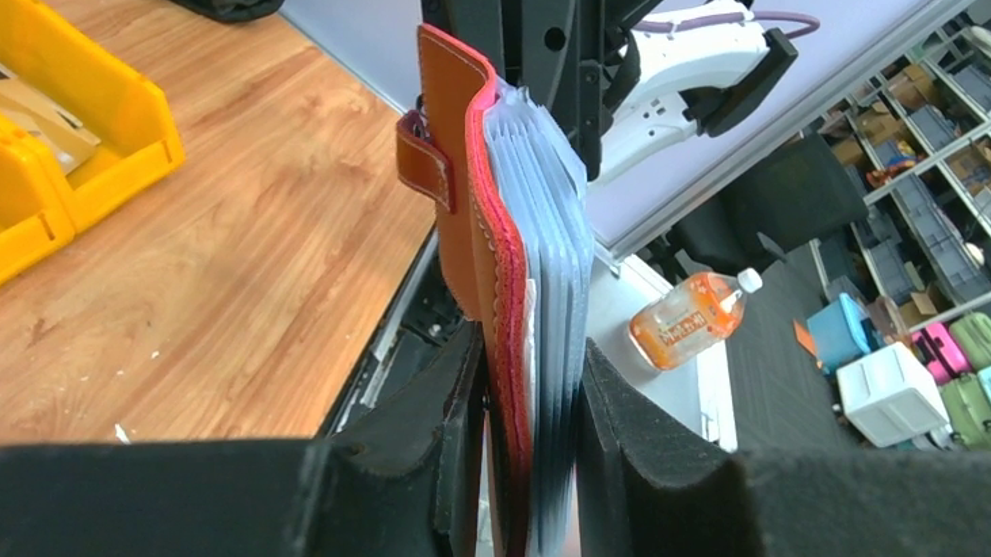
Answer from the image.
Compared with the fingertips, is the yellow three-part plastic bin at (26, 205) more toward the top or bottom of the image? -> top
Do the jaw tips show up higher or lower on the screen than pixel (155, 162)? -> lower
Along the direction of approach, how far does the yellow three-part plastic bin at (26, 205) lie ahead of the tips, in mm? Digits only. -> 197
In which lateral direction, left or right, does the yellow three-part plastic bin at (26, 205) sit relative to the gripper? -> left
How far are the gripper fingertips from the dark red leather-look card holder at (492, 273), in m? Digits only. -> 0.050
